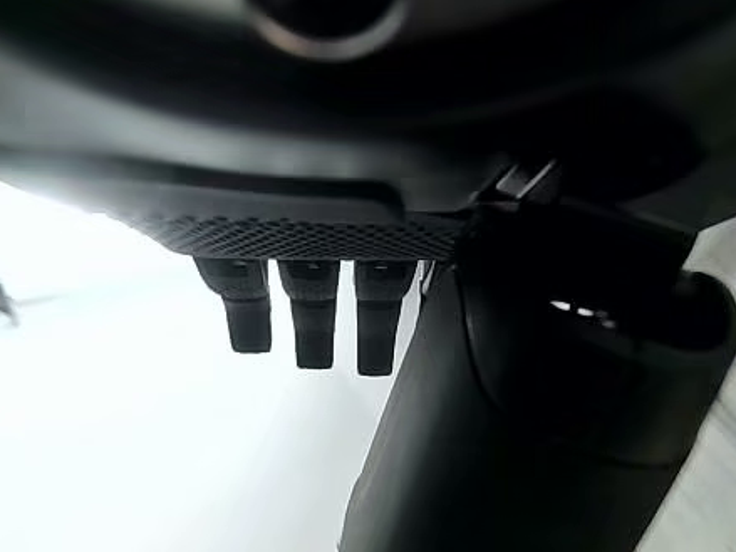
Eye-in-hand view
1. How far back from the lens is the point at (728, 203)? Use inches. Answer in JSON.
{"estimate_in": 2.5}
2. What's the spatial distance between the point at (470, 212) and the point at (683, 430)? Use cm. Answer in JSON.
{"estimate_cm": 3.8}
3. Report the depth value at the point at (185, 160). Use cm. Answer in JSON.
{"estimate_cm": 6.2}
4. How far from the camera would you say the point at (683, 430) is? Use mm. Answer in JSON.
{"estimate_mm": 61}
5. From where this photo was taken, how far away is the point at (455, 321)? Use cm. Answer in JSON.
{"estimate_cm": 6.7}
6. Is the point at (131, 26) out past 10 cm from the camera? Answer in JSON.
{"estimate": false}
